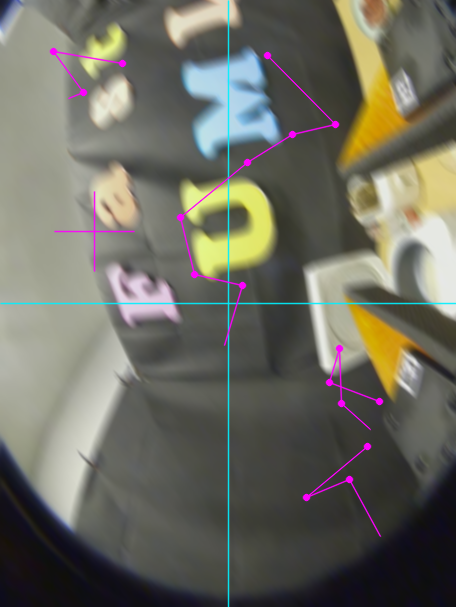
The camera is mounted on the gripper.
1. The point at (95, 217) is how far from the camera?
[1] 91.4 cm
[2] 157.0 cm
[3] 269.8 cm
1
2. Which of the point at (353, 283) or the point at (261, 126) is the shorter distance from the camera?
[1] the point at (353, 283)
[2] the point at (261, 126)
1
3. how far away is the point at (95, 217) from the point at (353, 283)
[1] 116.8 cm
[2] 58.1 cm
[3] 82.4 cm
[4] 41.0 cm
1
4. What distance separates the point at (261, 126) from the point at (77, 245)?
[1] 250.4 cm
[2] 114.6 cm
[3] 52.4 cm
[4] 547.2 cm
1
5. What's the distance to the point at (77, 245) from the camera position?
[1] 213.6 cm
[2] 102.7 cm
1
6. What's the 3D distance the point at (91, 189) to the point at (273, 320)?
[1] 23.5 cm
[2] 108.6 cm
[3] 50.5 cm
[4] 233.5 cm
2
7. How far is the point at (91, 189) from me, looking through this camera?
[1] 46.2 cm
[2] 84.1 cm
2
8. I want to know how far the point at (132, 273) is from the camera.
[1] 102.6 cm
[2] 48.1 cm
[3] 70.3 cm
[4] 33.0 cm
1
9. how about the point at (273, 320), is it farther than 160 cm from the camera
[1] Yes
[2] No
2
